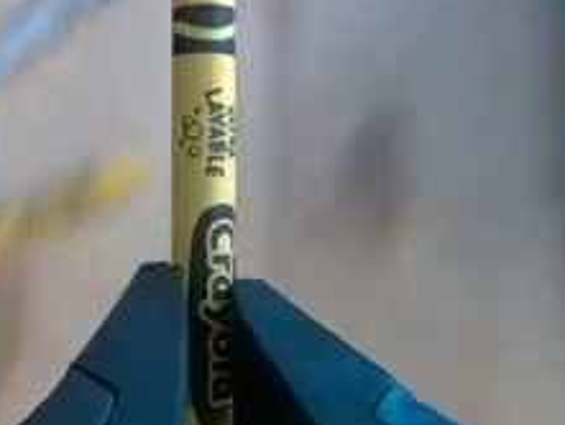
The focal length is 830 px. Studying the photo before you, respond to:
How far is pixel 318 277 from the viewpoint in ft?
0.791

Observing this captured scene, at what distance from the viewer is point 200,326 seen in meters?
0.095

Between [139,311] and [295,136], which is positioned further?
[295,136]

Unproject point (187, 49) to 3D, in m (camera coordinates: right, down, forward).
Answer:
(-0.011, -0.019, 0.097)

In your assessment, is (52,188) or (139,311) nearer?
(139,311)

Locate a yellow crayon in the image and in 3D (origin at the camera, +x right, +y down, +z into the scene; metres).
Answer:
(200, 90), at (-0.010, -0.014, 0.098)

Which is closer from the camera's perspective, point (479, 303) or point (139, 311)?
point (139, 311)

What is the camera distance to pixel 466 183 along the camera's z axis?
0.827ft

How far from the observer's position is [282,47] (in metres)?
0.264

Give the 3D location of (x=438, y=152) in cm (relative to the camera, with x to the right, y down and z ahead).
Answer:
(4.5, -1.8, 25.5)

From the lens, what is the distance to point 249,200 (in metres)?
0.247

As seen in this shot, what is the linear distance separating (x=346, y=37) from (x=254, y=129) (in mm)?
43

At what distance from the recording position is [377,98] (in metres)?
0.260

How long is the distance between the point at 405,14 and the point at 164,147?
87mm

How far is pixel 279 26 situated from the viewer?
0.267 metres

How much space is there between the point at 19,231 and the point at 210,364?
6.38 inches

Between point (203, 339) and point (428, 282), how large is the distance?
15.5 centimetres

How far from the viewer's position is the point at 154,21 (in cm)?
26.6
